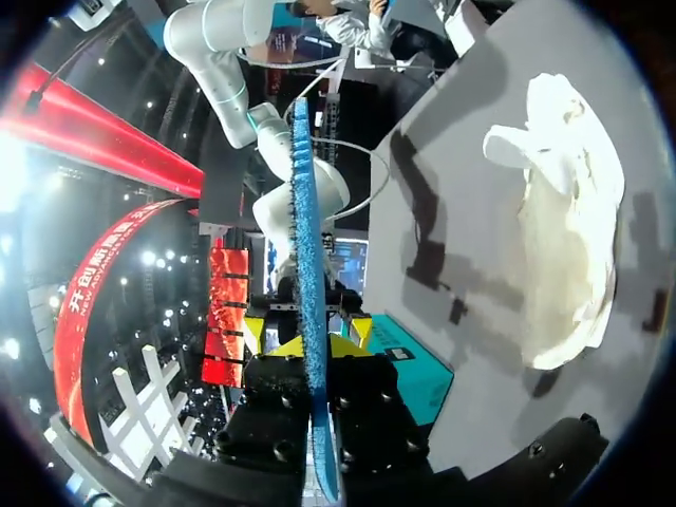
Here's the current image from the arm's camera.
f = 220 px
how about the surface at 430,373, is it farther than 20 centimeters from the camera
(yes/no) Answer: Yes.
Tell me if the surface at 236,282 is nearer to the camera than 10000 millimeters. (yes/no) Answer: Yes.
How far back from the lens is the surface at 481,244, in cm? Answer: It's roughly 29.9 centimeters from the lens.
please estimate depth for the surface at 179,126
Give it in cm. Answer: 382.3 centimeters.
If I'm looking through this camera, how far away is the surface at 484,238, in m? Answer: The depth is 0.292 meters.
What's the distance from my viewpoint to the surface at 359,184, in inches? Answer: It's roughly 91.4 inches from the lens.
